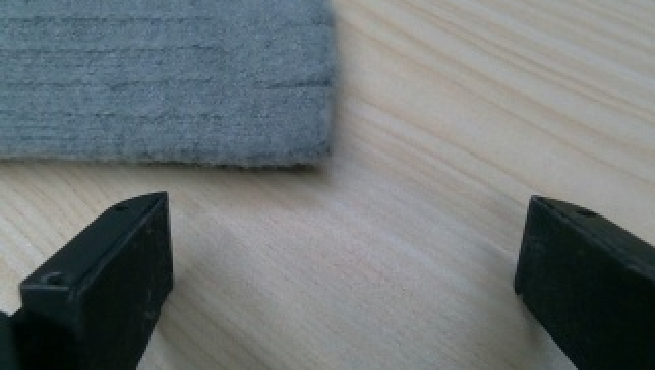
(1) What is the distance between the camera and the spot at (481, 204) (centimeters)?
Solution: Around 11.4 cm.
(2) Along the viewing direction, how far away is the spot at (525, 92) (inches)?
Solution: Around 5.2 in.
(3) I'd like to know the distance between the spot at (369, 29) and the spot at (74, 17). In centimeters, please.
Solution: Estimated: 8.9 cm.
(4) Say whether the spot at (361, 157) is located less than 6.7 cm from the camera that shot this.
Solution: no
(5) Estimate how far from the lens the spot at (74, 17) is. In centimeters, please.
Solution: Roughly 12.5 cm from the viewpoint.
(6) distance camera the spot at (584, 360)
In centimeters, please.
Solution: It's roughly 7.3 cm from the lens.
